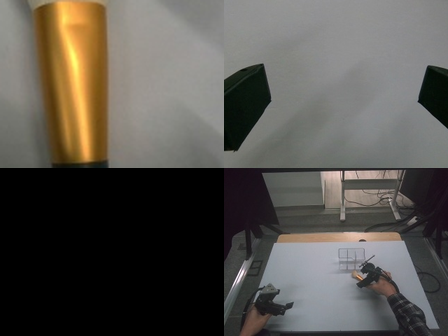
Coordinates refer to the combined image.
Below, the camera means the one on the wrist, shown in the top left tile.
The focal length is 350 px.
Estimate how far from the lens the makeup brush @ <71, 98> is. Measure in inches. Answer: 3.9 in
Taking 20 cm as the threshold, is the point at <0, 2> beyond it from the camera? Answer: no
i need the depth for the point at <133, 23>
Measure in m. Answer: 0.121 m
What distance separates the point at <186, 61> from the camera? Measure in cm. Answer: 12.1 cm
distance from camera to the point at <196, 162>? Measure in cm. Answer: 11.7 cm
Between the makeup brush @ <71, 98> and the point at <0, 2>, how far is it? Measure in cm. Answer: 4.4 cm
